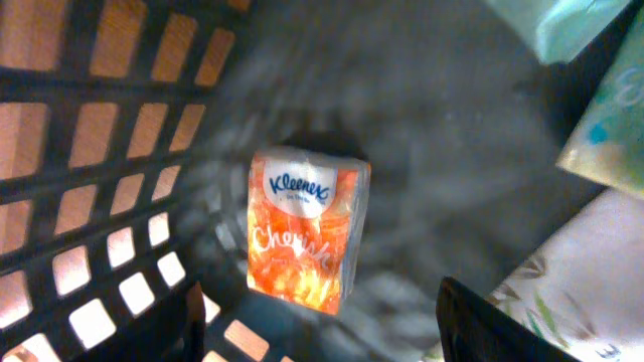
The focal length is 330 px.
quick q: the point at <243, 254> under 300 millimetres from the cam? yes
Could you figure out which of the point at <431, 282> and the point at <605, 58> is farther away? the point at <431, 282>
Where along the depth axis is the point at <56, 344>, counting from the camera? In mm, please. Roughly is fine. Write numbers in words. one hundred thirty-three millimetres
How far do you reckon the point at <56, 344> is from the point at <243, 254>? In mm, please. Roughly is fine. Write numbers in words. ninety-three millimetres
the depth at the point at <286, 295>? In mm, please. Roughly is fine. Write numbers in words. one hundred sixty-seven millimetres
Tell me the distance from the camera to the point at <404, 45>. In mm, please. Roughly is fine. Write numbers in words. one hundred forty millimetres
